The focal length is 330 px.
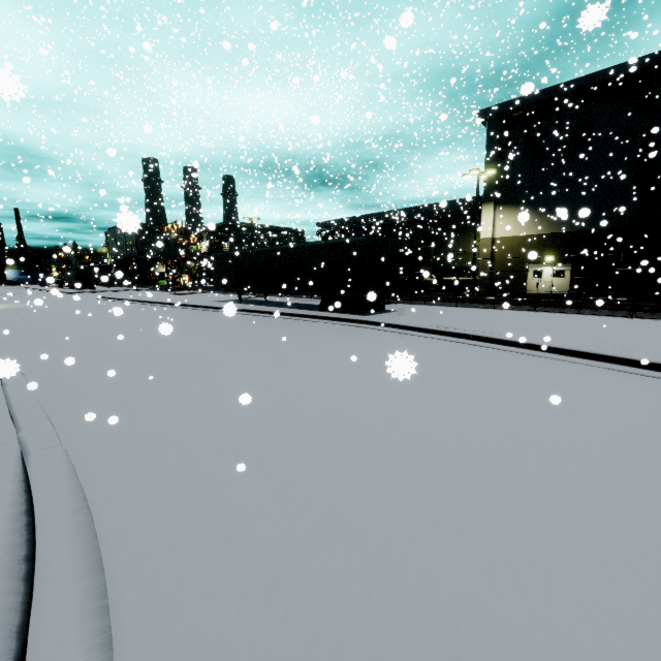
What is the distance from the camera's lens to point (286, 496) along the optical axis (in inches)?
135

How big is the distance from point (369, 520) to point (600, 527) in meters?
2.05

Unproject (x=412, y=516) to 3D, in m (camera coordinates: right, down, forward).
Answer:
(0.77, 1.74, 3.08)

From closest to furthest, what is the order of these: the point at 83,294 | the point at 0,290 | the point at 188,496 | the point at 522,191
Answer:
the point at 188,496 → the point at 522,191 → the point at 83,294 → the point at 0,290

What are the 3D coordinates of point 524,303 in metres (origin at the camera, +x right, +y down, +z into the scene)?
(10.71, -1.51, 18.28)

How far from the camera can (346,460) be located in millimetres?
4035

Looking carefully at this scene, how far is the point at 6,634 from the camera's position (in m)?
1.87

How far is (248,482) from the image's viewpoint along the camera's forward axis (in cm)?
364

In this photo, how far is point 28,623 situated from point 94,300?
39842 millimetres

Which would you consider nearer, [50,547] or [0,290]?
[50,547]

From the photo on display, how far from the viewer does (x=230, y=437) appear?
4688 mm

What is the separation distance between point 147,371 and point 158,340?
14.4 feet

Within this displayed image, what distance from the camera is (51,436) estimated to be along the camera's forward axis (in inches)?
184

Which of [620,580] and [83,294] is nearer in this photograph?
[620,580]

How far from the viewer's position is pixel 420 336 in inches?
462

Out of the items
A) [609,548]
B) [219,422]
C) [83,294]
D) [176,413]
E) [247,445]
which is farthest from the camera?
[83,294]

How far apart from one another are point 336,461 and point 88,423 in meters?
4.08

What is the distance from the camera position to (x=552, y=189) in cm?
2666

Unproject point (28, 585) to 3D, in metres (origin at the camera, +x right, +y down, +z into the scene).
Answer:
(-2.02, 1.70, 2.21)

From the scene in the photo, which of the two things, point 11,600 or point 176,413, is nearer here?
point 11,600

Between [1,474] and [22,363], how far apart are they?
7.81 metres

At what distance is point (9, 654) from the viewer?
1.79 meters

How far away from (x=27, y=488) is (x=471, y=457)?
4.77 m
